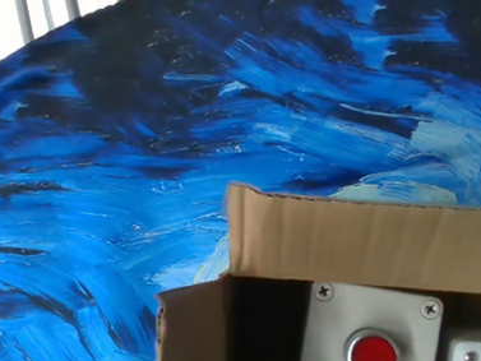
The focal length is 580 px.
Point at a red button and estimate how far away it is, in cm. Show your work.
Pixel: (374, 357)
Endpoints: (351, 358), (397, 358)
Apparent size = 397 − 351 = 46 px
Real size ≈ 2.4 cm
Distance from the camera = focal length × real size ÷ apparent size = 580 × 2.4 ÷ 46 = 30.3 cm
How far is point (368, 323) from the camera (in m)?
0.326
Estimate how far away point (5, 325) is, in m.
0.443
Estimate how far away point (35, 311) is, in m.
0.440
